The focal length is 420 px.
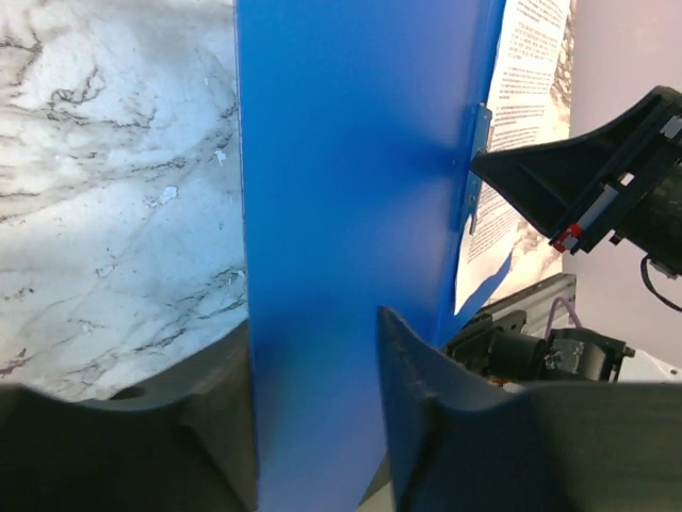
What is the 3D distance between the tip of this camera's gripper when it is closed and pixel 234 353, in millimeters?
56

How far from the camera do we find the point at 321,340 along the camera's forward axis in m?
0.160

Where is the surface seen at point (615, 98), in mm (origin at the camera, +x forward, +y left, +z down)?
(645, -423, -254)

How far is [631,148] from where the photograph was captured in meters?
0.223

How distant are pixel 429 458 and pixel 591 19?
81.0 centimetres

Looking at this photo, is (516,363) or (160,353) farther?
(516,363)

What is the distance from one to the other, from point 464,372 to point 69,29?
23.6 centimetres

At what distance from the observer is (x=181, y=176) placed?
0.244 metres

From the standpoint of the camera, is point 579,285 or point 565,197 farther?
point 579,285

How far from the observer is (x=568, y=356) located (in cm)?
44.4

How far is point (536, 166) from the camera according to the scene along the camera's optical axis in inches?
10.72

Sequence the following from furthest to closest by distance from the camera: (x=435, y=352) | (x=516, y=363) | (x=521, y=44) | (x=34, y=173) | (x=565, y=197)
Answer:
(x=516, y=363), (x=521, y=44), (x=565, y=197), (x=34, y=173), (x=435, y=352)

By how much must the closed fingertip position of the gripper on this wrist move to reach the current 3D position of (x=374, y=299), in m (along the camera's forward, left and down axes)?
(0.050, -0.021, -0.001)

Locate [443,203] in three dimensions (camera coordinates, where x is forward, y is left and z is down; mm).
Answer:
(269, -64, -37)

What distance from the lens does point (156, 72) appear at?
8.99 inches

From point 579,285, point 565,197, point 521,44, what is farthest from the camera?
point 579,285

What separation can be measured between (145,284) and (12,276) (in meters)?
0.061

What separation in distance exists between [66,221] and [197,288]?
0.260 ft

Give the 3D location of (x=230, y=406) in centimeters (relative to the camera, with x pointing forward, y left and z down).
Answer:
(8.4, 2.3, 2.9)

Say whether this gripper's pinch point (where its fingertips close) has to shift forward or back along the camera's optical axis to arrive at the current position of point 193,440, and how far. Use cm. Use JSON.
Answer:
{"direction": "back", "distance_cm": 8.6}

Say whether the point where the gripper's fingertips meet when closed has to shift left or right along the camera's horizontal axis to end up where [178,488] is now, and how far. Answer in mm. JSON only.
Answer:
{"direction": "left", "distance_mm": 19}

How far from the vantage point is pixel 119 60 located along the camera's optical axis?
0.706 feet

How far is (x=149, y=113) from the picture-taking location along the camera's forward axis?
0.228 m

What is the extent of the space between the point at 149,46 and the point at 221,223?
105 millimetres

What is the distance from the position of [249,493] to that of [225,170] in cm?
20.5

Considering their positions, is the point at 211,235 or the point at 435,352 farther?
the point at 211,235

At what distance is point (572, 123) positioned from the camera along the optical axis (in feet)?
2.261
